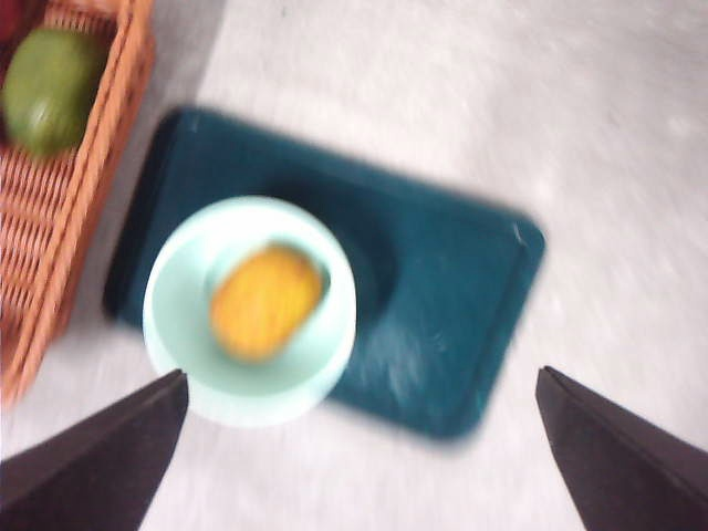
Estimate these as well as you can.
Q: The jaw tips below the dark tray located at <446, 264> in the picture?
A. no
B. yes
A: B
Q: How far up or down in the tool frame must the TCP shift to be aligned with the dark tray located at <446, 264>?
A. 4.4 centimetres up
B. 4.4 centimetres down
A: B
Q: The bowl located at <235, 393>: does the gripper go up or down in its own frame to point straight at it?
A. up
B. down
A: B
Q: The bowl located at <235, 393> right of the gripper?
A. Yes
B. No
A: B
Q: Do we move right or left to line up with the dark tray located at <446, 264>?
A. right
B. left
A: A
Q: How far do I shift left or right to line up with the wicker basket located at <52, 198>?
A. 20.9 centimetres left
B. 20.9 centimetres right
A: A
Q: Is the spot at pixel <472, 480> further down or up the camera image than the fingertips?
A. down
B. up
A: A
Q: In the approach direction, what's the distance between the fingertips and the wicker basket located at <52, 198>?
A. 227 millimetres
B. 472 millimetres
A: A
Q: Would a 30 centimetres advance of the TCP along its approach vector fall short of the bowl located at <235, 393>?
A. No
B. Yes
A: A
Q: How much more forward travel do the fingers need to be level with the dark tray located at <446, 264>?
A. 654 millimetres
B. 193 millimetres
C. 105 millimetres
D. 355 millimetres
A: B
